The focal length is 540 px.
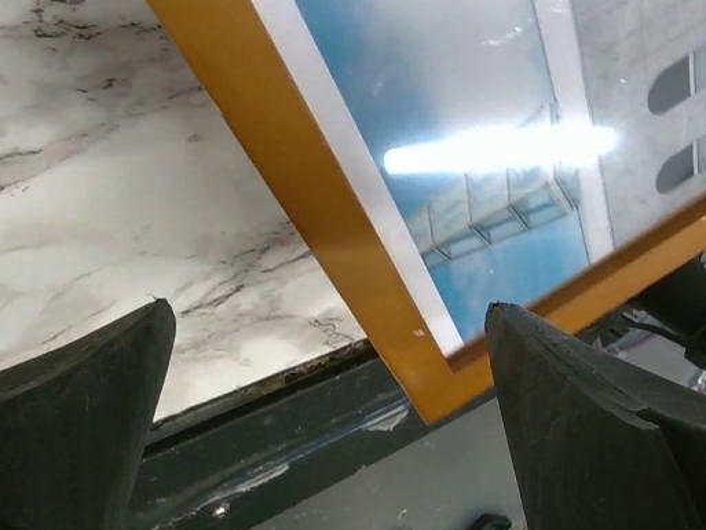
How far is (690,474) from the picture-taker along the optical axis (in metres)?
0.064

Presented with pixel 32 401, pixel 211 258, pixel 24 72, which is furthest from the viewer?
pixel 211 258

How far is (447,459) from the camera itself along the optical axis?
1.661 ft

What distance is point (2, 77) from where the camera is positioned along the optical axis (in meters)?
0.157

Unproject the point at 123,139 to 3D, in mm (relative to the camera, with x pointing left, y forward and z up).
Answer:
(80, 186, 44)

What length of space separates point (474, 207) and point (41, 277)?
6.27 inches

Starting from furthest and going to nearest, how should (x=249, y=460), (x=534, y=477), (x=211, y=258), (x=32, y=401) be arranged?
1. (x=249, y=460)
2. (x=211, y=258)
3. (x=534, y=477)
4. (x=32, y=401)

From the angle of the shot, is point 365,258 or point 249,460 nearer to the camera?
point 365,258

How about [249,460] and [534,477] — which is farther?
[249,460]

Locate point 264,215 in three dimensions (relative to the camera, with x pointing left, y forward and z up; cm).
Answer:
(3.9, 23.8, 2.2)

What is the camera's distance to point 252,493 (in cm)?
36.1

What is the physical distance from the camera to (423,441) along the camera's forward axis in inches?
17.95

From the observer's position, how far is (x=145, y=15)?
167 mm

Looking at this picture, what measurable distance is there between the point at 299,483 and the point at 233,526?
0.169ft

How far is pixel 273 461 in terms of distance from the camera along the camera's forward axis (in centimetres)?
35.5

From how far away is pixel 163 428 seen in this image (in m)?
0.285

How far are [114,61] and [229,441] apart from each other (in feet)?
0.743

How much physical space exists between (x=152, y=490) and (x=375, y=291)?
217 millimetres

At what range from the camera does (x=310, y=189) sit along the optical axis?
149 millimetres

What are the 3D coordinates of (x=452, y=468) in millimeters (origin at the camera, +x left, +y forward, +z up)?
(-96, 527, -197)

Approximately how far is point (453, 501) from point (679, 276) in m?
0.326

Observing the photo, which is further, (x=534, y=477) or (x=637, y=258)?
(x=637, y=258)

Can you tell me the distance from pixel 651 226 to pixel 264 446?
25.3 centimetres
